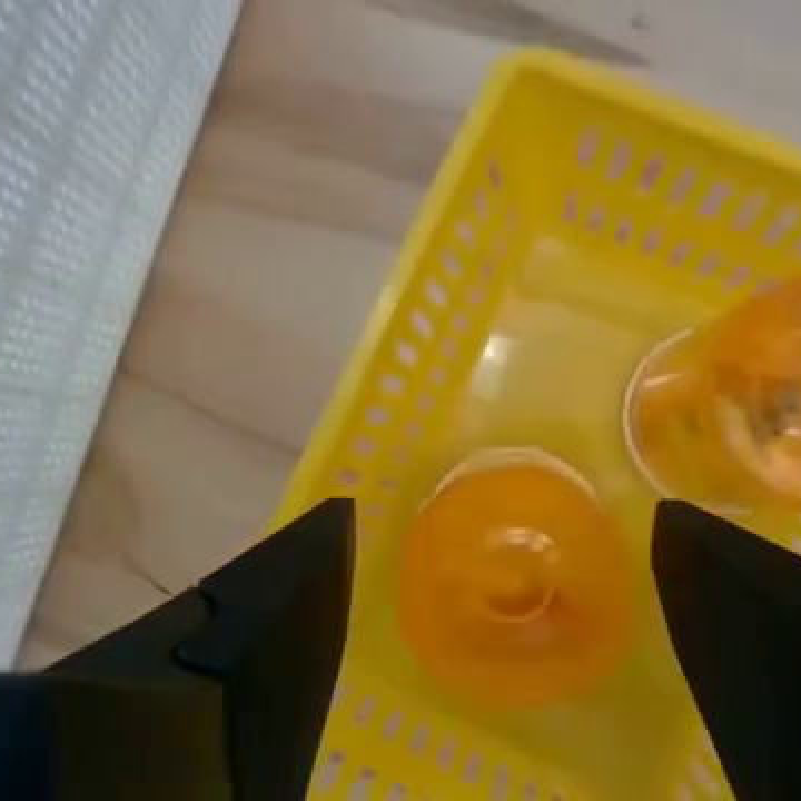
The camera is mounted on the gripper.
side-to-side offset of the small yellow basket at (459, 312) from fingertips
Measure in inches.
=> Left: 0.2 inches
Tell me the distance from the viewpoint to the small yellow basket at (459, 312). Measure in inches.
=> 6.4 inches
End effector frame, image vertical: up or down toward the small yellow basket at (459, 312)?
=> Up
